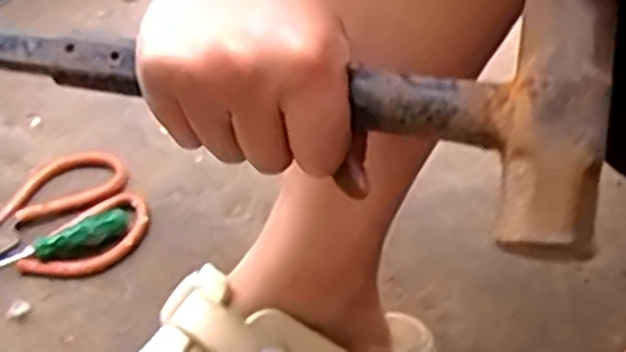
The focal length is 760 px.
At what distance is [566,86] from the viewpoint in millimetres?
282

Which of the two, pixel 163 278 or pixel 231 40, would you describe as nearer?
pixel 231 40

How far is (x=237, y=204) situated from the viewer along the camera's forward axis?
1.956 feet

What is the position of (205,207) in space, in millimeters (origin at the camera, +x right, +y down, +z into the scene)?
(-84, 23, 599)

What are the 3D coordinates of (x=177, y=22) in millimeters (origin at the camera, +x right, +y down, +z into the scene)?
(-53, -61, 295)

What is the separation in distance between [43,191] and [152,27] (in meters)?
0.351

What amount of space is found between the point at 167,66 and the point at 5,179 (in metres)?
0.393

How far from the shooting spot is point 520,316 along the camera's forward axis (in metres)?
0.529

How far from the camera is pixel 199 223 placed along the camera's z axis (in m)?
0.591

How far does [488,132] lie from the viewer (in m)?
0.294

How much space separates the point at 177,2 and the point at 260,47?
52 millimetres

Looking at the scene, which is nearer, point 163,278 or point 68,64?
point 68,64

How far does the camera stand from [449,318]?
1.748 ft

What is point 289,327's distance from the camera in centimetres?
41.6

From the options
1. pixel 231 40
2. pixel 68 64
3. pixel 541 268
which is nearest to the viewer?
pixel 231 40

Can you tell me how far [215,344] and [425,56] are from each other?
0.186 m

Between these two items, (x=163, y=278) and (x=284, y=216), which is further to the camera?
(x=163, y=278)

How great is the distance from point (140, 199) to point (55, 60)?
10.99 inches

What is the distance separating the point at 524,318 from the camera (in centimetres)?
52.9

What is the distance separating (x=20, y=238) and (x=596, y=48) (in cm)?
45.1

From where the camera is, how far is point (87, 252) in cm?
56.8

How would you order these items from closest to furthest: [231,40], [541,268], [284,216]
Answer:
[231,40]
[284,216]
[541,268]

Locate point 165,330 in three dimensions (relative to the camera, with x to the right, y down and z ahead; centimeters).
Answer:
(-7.9, 8.2, 41.8)
